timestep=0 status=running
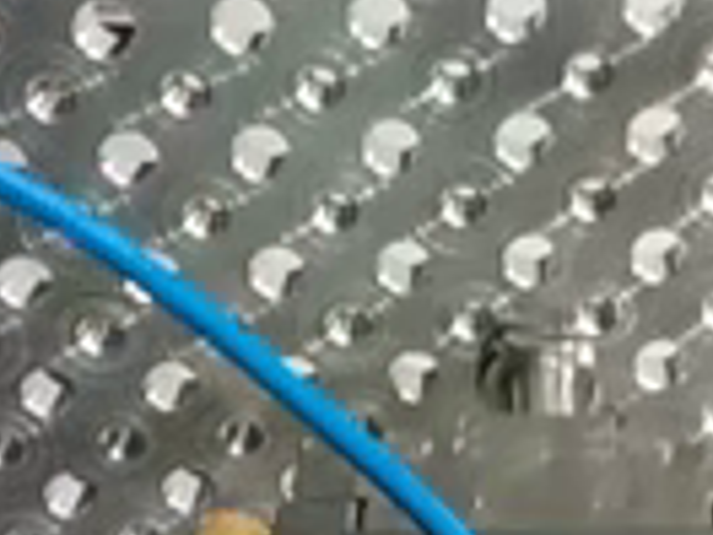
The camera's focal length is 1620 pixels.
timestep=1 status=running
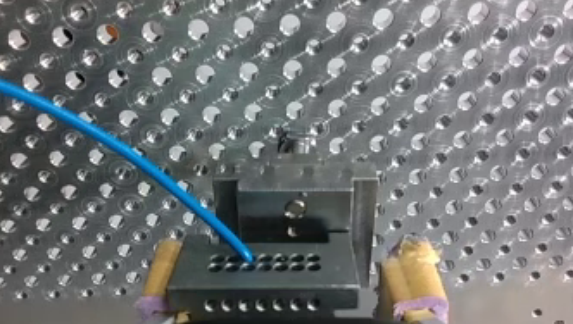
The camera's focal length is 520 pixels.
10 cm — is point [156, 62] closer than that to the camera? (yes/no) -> No.
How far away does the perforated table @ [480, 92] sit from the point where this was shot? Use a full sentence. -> The estimated depth of the perforated table @ [480, 92] from the camera is 24 cm.
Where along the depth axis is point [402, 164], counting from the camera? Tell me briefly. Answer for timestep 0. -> The depth of point [402, 164] is 25 cm.
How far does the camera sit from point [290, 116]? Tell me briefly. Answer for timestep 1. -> Judging by eye, point [290, 116] is 25 cm from the camera.
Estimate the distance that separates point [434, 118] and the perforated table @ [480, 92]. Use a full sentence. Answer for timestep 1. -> The distance separating point [434, 118] and the perforated table @ [480, 92] is roughly 2 cm.
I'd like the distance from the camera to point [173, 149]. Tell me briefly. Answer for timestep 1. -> Along the camera's viewing axis, point [173, 149] is 26 cm out.
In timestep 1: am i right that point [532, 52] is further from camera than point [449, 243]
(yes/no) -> No.
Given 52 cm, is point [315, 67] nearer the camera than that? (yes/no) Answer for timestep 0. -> Yes.
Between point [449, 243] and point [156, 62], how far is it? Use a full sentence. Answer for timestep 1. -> The actual distance between point [156, 62] and point [449, 243] is close to 18 cm.
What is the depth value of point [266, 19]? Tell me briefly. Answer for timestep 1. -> The depth of point [266, 19] is 23 cm.
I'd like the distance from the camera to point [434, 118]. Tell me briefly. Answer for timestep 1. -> In camera coordinates, point [434, 118] has a depth of 25 cm.
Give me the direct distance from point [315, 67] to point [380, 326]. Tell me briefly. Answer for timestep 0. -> The distance separating point [315, 67] and point [380, 326] is roughly 4 cm.
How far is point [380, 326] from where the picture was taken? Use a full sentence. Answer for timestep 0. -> The estimated depth of point [380, 326] from the camera is 26 cm.
